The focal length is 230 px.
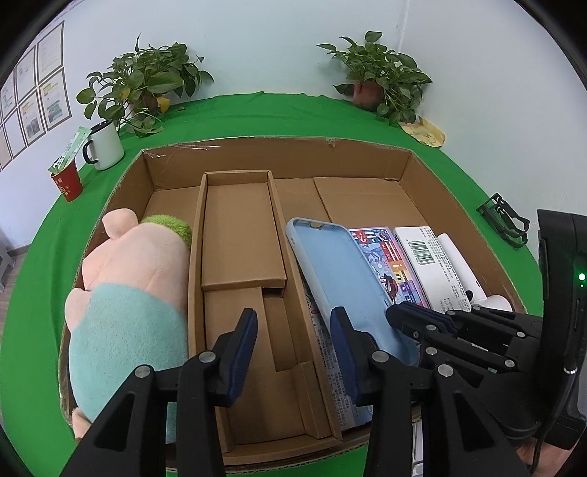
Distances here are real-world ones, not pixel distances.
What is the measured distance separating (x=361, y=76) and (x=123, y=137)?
87.0 centimetres

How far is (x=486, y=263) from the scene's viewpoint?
8.51 inches

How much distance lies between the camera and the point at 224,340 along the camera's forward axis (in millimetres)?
89

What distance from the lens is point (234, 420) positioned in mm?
120

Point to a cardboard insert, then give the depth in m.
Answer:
[242, 235], 0.202 m

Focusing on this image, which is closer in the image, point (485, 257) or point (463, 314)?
point (463, 314)

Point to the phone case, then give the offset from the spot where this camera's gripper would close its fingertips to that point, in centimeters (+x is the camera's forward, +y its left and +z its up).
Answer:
(341, 272), offset (7.3, -4.5, 1.8)

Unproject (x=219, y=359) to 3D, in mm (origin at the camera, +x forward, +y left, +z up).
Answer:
(77, 28, -41)

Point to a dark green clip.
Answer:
[505, 224]

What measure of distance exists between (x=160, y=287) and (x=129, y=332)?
0.132 feet

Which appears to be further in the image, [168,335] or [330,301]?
[330,301]

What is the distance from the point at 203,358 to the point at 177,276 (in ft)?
0.285

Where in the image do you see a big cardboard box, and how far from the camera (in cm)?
(279, 154), 30.7 cm

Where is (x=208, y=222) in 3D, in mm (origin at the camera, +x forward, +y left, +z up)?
(204, 82, 30)

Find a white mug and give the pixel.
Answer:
(106,147)

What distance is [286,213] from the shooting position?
0.969 ft

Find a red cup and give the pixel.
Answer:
(68,182)

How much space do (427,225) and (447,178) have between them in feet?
1.005

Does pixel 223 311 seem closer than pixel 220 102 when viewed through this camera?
Yes

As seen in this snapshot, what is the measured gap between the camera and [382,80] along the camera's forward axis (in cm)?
60.5

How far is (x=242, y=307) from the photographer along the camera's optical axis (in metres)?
0.170

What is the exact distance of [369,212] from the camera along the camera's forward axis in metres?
0.315

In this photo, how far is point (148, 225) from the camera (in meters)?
0.155
